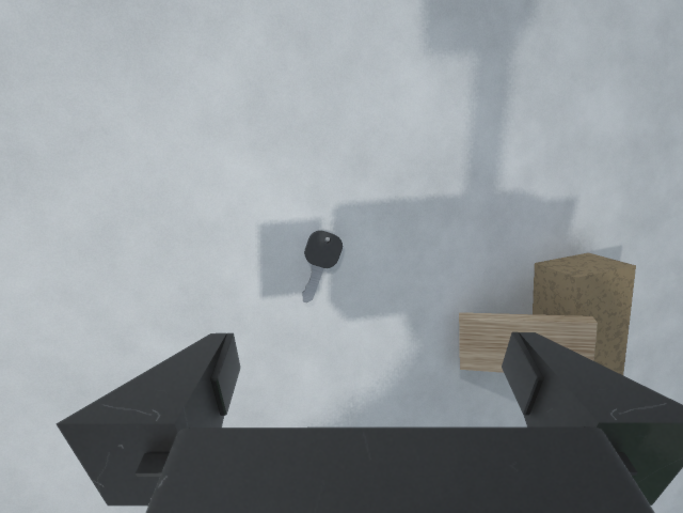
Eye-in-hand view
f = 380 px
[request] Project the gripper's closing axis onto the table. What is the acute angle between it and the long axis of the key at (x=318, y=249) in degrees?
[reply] 69
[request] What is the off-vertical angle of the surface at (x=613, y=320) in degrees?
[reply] 90
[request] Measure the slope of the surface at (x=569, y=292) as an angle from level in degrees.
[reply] 90
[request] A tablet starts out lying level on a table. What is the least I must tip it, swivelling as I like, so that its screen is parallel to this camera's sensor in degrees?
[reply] 20
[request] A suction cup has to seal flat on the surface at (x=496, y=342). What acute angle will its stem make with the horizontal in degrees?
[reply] 59
